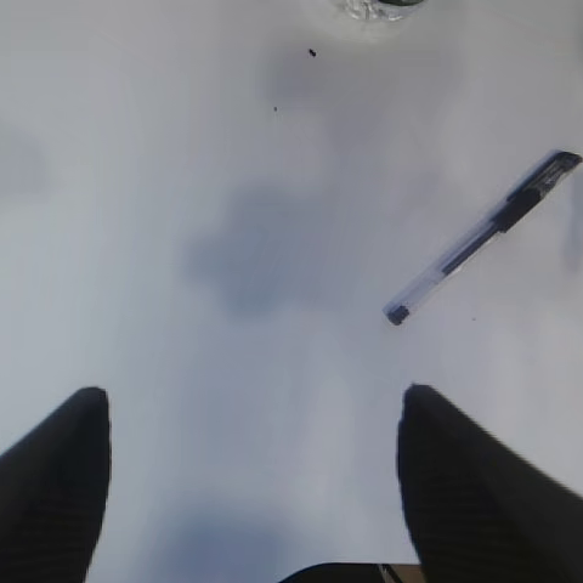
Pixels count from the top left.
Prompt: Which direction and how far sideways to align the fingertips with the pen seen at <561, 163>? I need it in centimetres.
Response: 17.9 cm right.

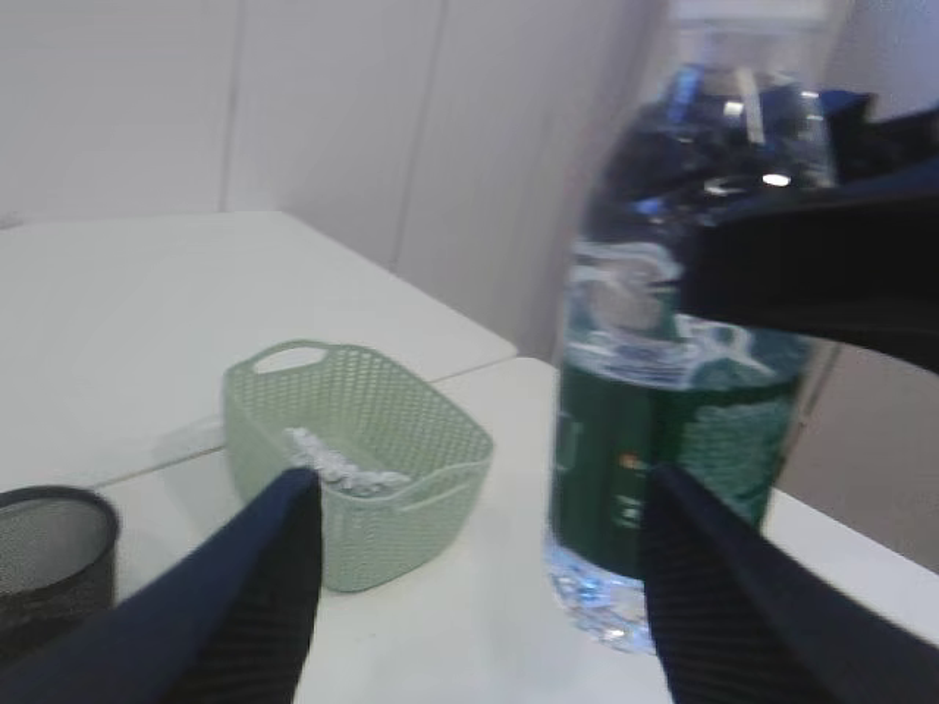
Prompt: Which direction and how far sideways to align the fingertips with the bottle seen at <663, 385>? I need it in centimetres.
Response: 4.1 cm right.

